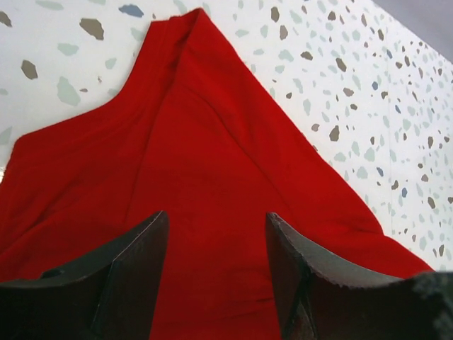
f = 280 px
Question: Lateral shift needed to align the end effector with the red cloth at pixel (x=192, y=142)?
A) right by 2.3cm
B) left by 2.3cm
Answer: B)

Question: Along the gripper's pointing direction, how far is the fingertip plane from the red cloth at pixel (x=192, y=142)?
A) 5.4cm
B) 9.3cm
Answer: B)

